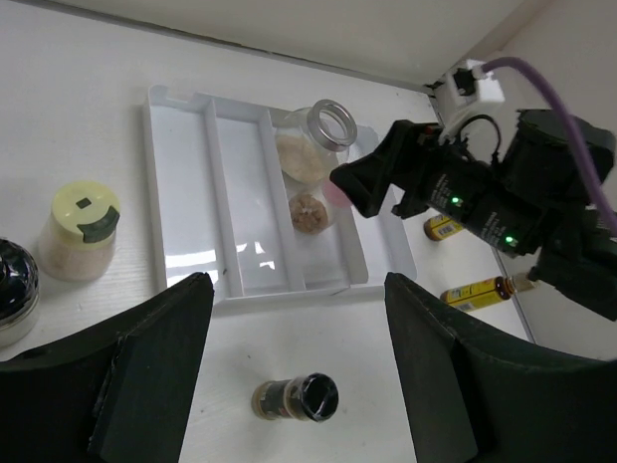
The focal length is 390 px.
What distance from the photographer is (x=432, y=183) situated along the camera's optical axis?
36.6 cm

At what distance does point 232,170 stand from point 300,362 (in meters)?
0.256

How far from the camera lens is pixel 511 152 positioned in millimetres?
298

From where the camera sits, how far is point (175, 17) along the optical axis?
1.783 feet

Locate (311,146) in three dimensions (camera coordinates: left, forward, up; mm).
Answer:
(-5, 508, 110)

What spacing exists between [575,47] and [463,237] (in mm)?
417

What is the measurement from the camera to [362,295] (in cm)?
55.4

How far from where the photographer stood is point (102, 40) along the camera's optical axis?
480 mm

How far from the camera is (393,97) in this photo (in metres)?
0.798

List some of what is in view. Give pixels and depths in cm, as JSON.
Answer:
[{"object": "yellow-green-topped jar", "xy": [80, 230], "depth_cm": 28.8}, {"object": "dark-lidded jar", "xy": [7, 292], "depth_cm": 24.7}]

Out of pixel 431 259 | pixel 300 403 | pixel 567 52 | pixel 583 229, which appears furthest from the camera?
pixel 567 52

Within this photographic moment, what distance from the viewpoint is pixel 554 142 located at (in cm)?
27.2

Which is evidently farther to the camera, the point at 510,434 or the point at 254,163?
the point at 254,163

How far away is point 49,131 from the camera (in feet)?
1.329

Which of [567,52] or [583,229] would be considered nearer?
[583,229]

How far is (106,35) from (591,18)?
813mm

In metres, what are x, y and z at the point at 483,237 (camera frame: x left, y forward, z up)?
(-0.154, 0.341, -0.005)

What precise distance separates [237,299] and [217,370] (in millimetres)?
77
